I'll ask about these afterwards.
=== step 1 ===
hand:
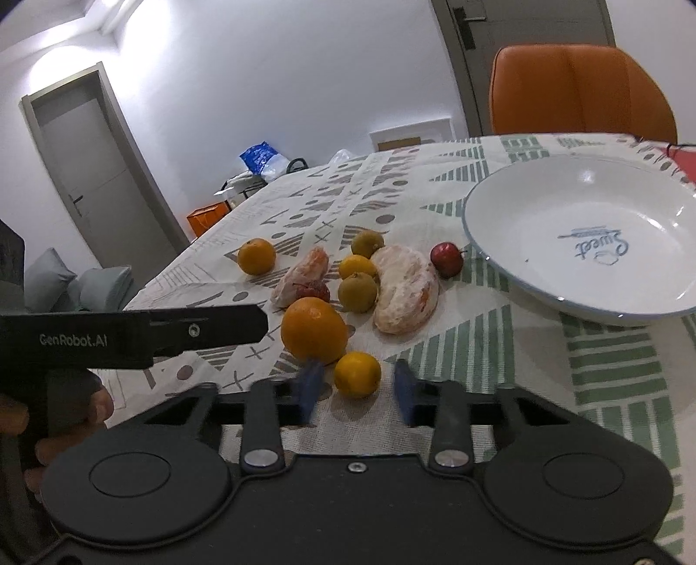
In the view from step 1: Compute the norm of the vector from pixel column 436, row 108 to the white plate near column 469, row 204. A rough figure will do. The distance is about 1545 mm.
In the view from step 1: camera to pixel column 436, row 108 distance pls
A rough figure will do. I'd estimate 1455 mm.
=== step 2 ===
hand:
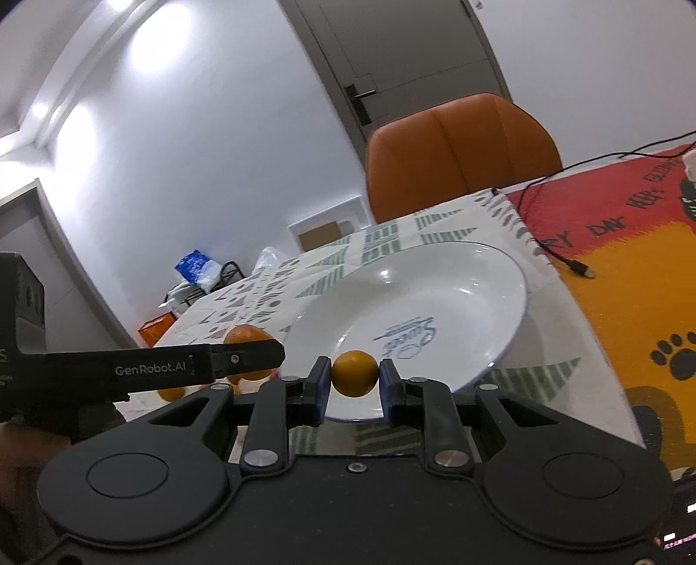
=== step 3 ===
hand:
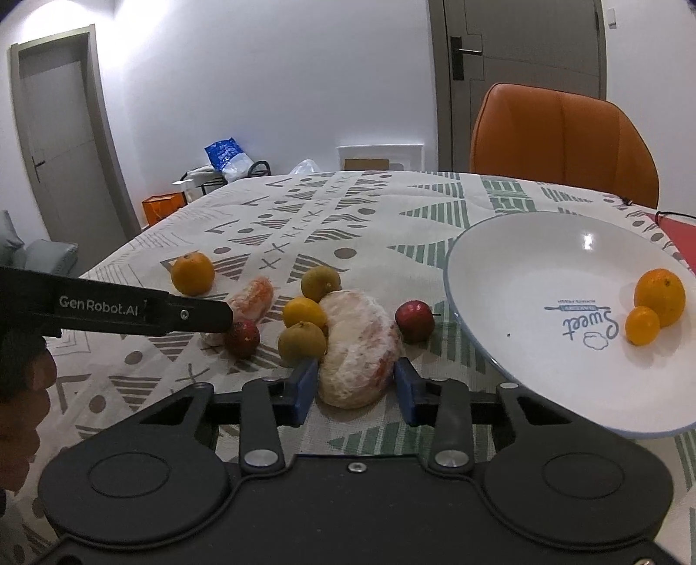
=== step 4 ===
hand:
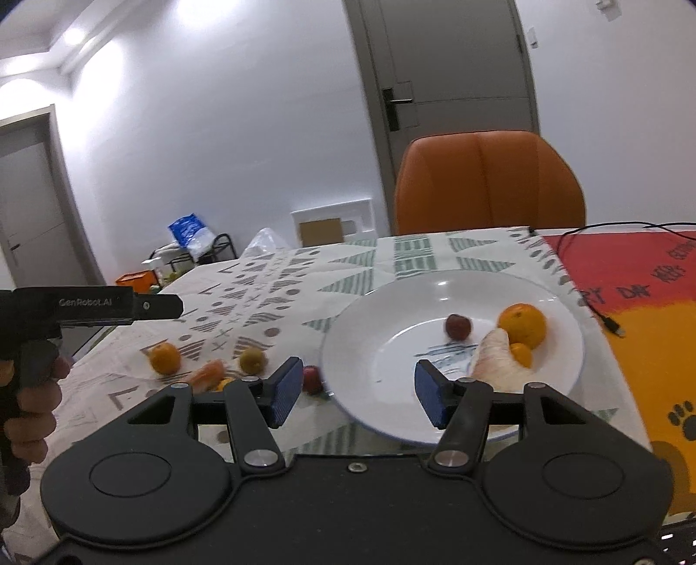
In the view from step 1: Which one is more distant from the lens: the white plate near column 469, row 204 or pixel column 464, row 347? The white plate near column 469, row 204 lies farther out.
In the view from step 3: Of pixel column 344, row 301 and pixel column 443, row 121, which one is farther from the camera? Pixel column 443, row 121 is more distant.
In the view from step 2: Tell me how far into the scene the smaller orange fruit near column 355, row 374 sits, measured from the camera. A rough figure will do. Roughly 127 mm.
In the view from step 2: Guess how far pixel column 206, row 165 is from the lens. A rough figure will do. Close to 1707 mm.
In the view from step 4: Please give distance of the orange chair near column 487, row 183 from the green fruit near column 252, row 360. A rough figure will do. Roughly 686 mm.
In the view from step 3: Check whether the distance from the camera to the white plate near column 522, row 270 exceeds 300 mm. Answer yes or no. no
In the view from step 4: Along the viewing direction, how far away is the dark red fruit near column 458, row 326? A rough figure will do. Estimated at 268 mm.
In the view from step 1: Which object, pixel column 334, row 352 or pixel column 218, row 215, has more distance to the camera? It's pixel column 218, row 215.
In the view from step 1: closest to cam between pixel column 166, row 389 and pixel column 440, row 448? Pixel column 440, row 448, by the look of it.
